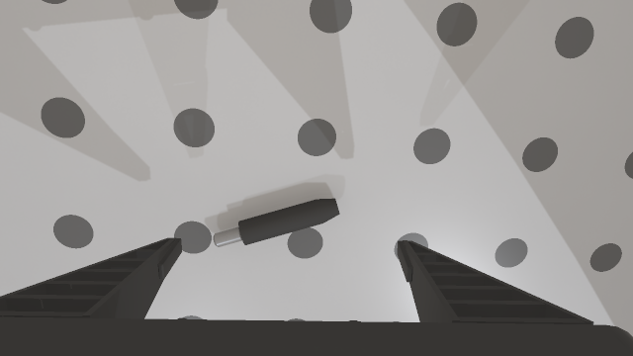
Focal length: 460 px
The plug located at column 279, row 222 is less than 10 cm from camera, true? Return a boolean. false
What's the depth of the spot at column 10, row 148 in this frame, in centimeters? approx. 16.0 cm
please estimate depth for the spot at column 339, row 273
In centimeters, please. approx. 19.1 cm
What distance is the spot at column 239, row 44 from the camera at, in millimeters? approx. 155 mm
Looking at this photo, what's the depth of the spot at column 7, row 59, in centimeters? approx. 15.0 cm
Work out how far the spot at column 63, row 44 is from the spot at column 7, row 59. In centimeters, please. approx. 1.9 cm
